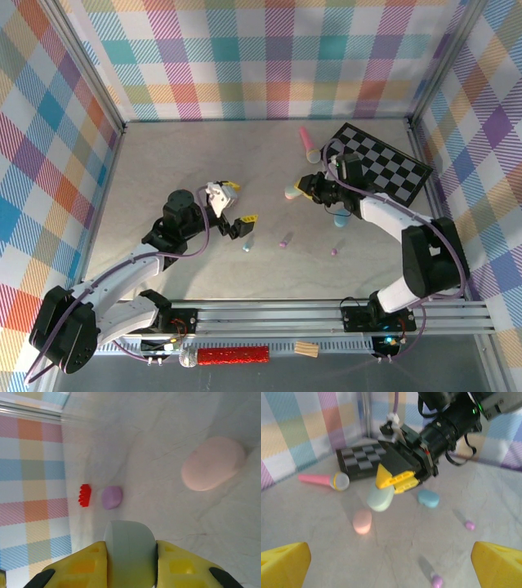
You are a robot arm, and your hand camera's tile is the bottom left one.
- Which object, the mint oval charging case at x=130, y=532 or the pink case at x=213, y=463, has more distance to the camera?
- Probably the pink case.
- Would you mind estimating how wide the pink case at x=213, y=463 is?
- Around 1.6 inches, I'd say.
